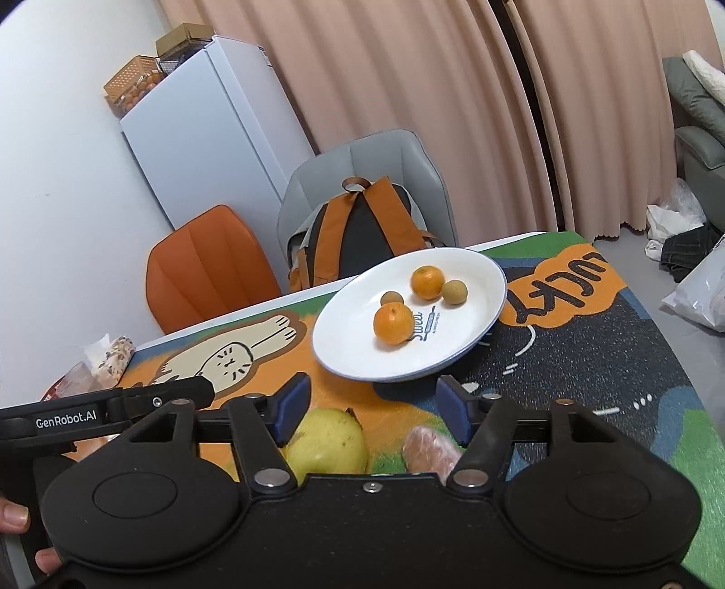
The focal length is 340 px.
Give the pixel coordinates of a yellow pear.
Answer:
(327, 446)

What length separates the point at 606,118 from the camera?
1085mm

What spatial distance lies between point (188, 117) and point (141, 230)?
17.68 inches

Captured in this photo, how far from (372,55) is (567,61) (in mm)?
841

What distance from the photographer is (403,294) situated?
1.305 ft

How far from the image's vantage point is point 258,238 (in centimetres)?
112.1

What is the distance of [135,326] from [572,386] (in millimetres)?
1188

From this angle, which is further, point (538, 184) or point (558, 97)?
point (538, 184)

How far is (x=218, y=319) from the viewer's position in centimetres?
61.0

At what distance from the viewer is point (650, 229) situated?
49.34 inches

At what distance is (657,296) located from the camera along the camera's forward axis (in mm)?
1020

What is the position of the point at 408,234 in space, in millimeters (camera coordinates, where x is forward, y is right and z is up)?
(685, 76, 134)

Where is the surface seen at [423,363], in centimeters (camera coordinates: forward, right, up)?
(30.0, 4.7, -5.7)

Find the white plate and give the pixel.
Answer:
(471,335)

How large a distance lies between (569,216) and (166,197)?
5.755ft

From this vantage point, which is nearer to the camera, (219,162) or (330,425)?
(330,425)

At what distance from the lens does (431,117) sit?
1258 millimetres

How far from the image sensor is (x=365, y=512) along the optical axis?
0.162ft
